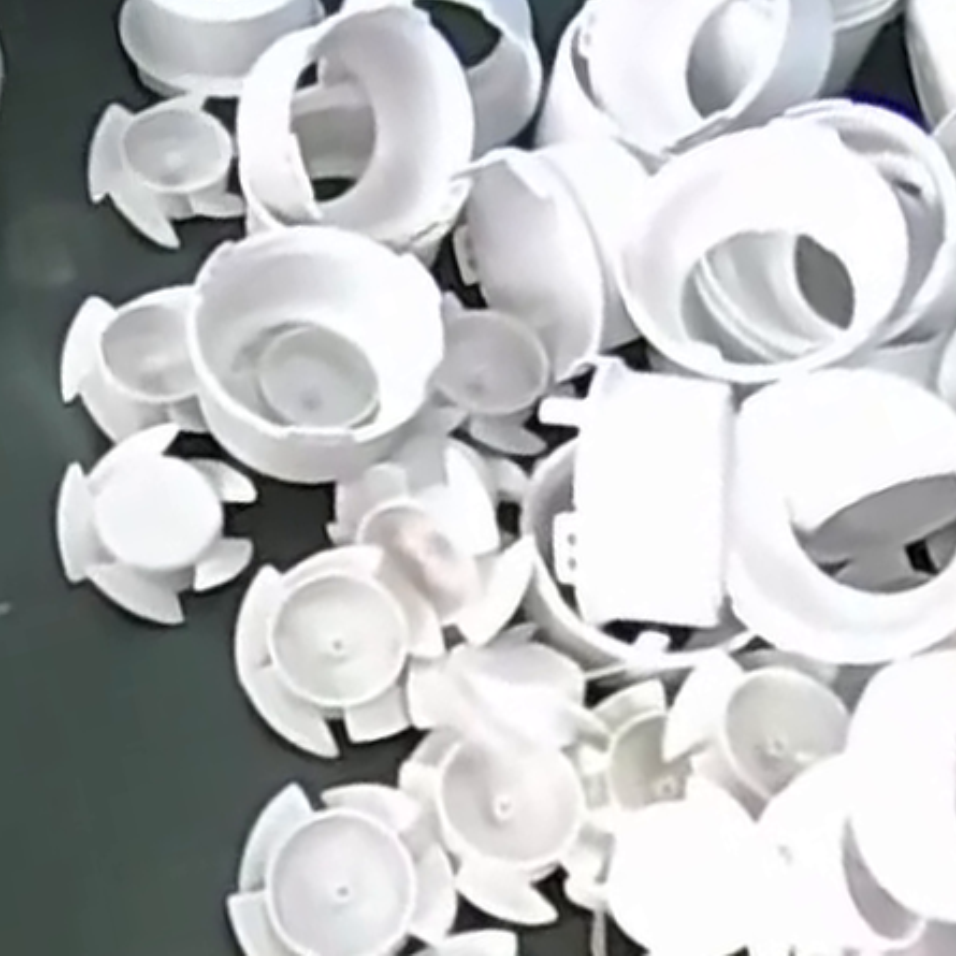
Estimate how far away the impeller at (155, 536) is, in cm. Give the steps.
Endpoints: (160, 424), (160, 625)
Real span: about 4.3 cm
Apparent span = 625 - 424 = 201 px
Focal length: about 1650 px
Distance = focal length * real span / apparent span = 1650 * 4.3 / 201 = 35.3 cm
